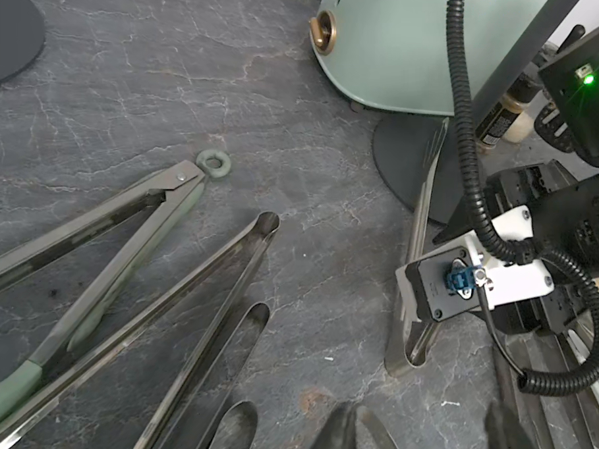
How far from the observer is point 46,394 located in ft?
0.786

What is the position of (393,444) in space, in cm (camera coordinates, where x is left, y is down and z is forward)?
(-6.0, 12.4, 27.8)

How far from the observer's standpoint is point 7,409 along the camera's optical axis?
233 mm

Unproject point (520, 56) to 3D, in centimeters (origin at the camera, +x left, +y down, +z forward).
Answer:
(-18.2, -13.0, 32.5)

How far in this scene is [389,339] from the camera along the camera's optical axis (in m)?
0.320

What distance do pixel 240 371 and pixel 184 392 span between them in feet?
0.115

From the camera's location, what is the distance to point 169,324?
0.949 feet

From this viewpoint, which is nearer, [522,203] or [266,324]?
[522,203]

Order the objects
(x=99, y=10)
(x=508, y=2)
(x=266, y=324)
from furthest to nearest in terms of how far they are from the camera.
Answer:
(x=99, y=10)
(x=508, y=2)
(x=266, y=324)

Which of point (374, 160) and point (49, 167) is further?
point (374, 160)

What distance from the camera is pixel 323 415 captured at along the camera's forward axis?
283 millimetres

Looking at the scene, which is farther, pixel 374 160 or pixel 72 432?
pixel 374 160

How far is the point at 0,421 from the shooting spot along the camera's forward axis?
0.759 ft

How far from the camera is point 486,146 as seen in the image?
1.544ft

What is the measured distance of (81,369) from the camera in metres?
0.250

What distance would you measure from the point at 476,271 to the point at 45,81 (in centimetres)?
31.8

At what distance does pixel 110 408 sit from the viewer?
261 millimetres

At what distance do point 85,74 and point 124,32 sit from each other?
0.194 feet

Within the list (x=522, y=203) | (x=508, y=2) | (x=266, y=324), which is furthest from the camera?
(x=508, y=2)

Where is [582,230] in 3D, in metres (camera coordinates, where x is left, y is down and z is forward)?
(-0.160, 0.005, 0.222)

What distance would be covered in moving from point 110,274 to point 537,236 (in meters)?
0.241

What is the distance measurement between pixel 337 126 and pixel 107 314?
235 millimetres

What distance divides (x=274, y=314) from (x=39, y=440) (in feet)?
0.394
